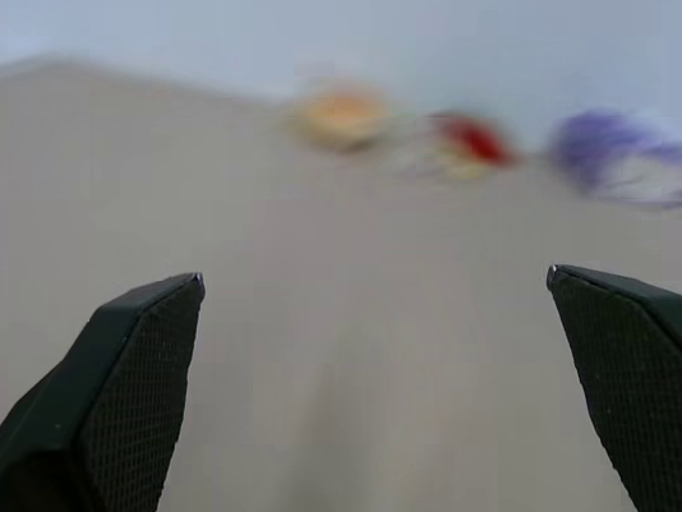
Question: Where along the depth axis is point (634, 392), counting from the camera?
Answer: 75 millimeters

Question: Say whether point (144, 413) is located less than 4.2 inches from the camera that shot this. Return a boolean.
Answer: true

